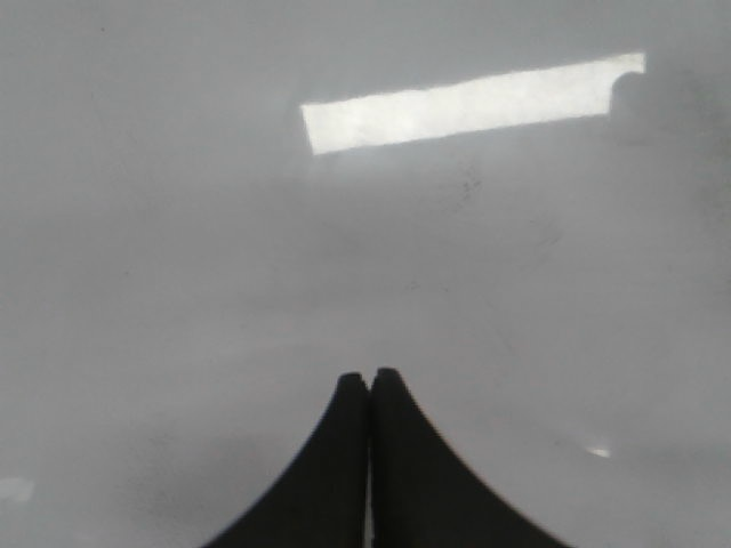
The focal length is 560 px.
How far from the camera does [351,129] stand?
0.560 ft

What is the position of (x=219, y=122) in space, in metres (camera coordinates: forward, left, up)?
(0.177, 0.047, 0.044)

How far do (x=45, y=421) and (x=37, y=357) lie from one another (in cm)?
2.0

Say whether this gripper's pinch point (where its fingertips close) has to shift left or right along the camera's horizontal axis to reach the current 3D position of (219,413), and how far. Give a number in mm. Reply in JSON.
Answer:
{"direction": "left", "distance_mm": 45}

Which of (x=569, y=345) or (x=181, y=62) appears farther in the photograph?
(x=181, y=62)

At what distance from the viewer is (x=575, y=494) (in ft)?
0.493

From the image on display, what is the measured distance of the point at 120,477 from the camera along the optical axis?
0.168m

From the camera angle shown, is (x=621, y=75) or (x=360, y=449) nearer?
(x=360, y=449)

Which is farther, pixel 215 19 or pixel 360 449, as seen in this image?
pixel 215 19

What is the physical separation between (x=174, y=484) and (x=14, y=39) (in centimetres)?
15.6

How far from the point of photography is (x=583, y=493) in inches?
5.90

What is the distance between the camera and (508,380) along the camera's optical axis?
15.6 centimetres

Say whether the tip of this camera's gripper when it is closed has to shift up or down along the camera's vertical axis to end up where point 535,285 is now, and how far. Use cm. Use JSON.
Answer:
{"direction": "up", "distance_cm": 2.5}

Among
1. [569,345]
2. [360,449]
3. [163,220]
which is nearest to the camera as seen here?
[360,449]

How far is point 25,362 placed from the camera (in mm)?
176

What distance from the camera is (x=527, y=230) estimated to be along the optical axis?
0.160m

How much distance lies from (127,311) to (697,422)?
0.542 feet

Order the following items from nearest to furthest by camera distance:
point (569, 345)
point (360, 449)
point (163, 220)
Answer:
1. point (360, 449)
2. point (569, 345)
3. point (163, 220)

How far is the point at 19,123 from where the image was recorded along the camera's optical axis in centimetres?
18.6

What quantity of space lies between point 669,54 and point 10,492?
235 mm

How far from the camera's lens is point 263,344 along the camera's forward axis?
167mm

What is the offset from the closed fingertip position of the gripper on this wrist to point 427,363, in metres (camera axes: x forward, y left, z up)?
(0.042, -0.016, 0.003)

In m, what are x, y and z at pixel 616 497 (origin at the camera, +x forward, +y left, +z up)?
(0.149, -0.065, -0.062)

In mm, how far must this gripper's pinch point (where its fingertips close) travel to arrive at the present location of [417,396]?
44

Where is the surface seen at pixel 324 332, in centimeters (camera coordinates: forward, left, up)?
(16.5, 1.3, -2.1)

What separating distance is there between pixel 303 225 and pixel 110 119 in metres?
0.074

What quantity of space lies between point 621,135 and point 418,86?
2.36 inches
